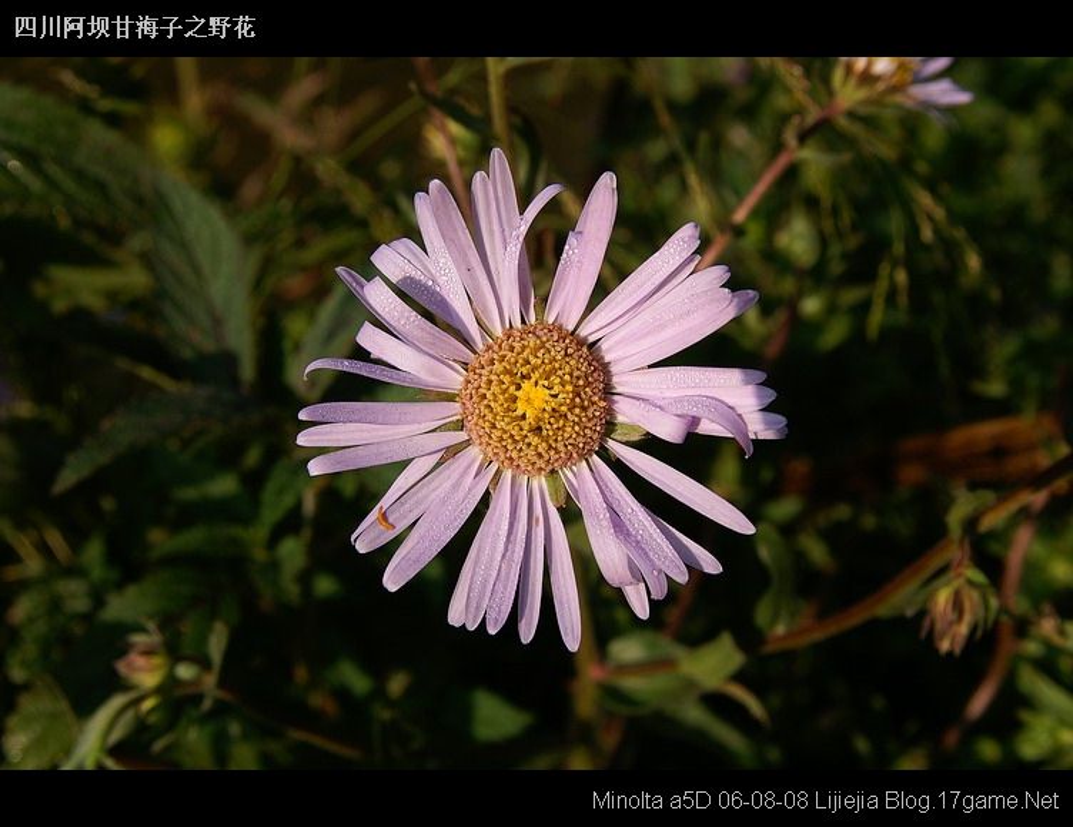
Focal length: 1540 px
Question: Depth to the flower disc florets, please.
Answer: 0.143m.

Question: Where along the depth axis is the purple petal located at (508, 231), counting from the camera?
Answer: 0.137m.

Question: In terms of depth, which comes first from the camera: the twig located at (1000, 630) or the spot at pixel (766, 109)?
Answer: The twig located at (1000, 630).

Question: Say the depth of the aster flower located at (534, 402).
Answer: 0.143m.

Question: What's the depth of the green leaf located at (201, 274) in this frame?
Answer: 0.169m.

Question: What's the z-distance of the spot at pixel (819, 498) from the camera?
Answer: 0.194m.

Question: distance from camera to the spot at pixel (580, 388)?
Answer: 0.144m.

